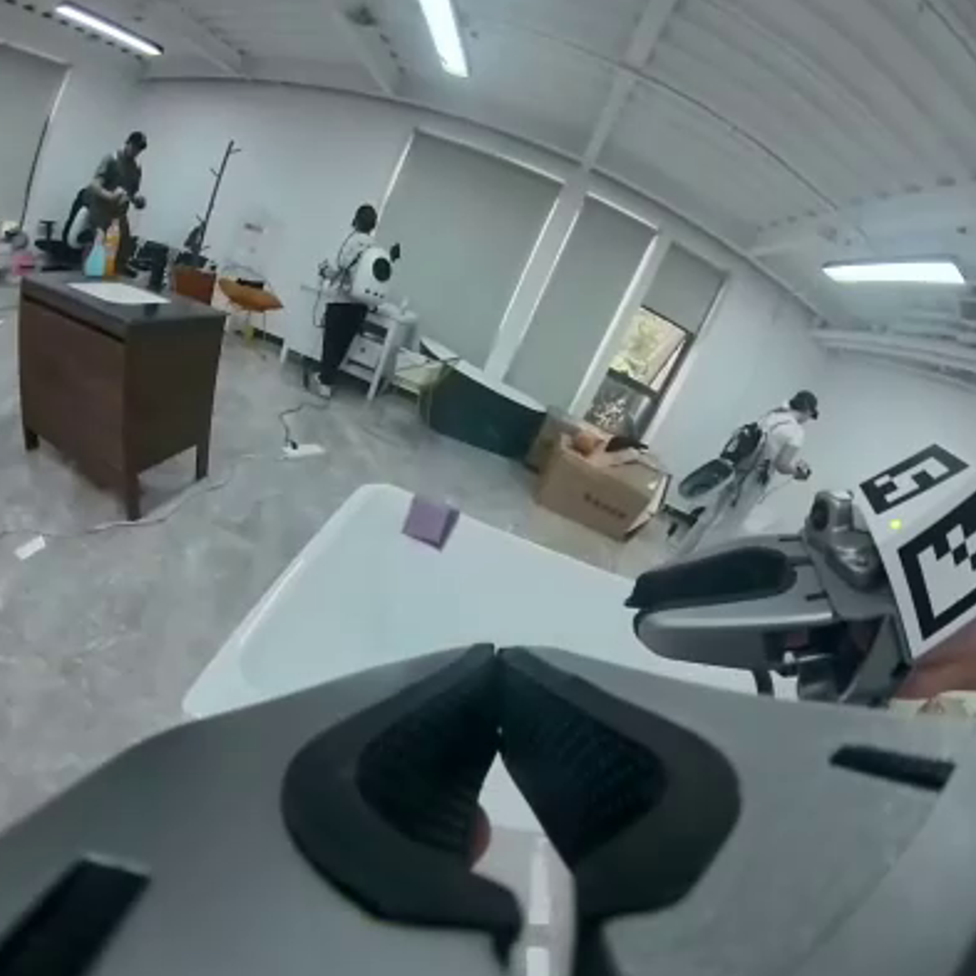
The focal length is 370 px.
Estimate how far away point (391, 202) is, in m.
3.361
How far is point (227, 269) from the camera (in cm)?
332.0
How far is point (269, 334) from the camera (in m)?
3.715
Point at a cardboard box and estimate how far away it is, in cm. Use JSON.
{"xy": [607, 495], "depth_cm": 278.6}
